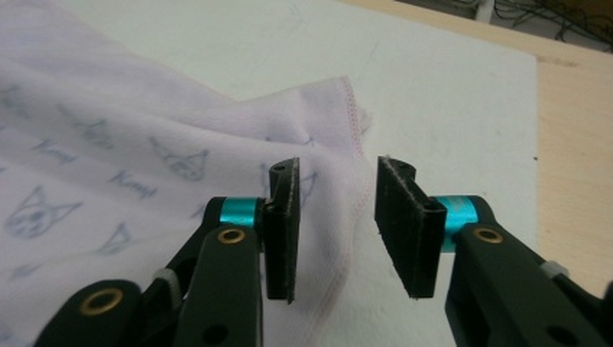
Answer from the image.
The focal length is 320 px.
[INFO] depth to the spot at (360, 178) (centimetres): 16
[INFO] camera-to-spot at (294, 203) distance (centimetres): 8
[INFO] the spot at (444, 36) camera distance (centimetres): 27
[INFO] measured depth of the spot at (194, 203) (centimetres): 15
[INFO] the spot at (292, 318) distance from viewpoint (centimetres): 13
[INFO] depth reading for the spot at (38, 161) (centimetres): 17
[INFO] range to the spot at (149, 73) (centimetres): 21
